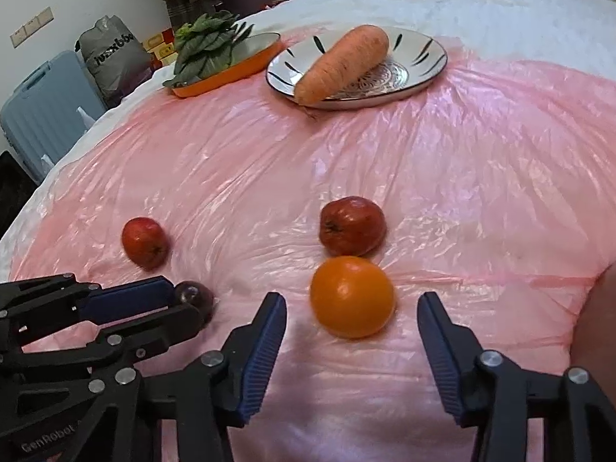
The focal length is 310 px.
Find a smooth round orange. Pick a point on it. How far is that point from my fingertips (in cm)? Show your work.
Where the fingertips would meet: at (354, 303), depth ≈ 12.9 cm
Smooth round orange: at (353, 299), depth ≈ 12.3 cm
Forward = object depth − fingertip depth = 12.3 − 12.9 = -0.6 cm
Right of the fingertips ≈ 0.0 cm
Down from the fingertips ≈ -0.4 cm
Distance = √(forward² + right² + down²) = √((-0.6)² + 0.0² + (-0.4)²) = 0.7 cm
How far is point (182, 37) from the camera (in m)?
0.322
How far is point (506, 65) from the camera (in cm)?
25.6
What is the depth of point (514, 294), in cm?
13.2
